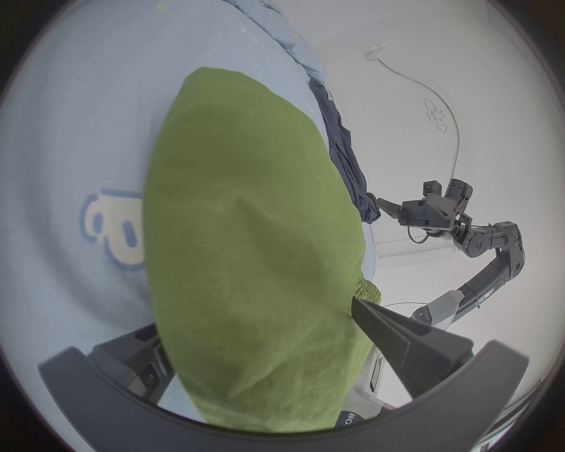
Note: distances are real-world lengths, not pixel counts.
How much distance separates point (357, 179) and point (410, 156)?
1.639ft

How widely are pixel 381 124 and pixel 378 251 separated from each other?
0.71 m

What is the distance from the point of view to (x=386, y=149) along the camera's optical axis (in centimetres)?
66.7

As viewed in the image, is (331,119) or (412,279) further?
(412,279)

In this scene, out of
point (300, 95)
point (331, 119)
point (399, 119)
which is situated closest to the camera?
point (300, 95)

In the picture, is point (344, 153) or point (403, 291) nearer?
point (344, 153)

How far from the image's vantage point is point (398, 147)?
0.63m

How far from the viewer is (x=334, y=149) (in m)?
0.39

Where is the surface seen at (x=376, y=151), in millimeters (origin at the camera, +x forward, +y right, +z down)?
(704, 514, -407)

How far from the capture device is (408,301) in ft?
2.03

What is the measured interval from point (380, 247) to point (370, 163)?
461mm

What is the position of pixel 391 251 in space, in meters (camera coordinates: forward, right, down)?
(0.689, 0.570, 0.130)

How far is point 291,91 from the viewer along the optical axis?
0.26 meters

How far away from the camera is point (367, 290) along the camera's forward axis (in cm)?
19.2

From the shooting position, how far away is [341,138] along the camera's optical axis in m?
0.46

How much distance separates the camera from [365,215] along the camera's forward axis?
0.41m

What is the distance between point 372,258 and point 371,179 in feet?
1.39

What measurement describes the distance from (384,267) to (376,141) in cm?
68.6

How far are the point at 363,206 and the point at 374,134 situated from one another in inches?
25.30

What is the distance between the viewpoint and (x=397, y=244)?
0.67m

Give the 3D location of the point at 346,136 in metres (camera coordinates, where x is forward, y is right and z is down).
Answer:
(0.470, 0.227, -0.316)

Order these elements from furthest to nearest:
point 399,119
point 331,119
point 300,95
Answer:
point 399,119 → point 331,119 → point 300,95

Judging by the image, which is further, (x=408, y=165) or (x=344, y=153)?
(x=408, y=165)
